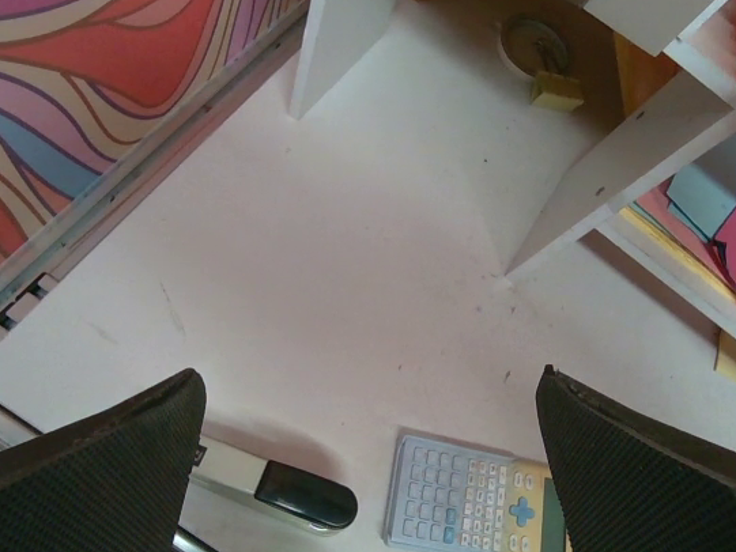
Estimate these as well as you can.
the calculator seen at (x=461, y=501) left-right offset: Right: 6.6 cm.
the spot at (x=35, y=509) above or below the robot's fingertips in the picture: Below.
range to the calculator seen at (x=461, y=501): 39.9 cm.
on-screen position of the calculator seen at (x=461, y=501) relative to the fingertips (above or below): Below.
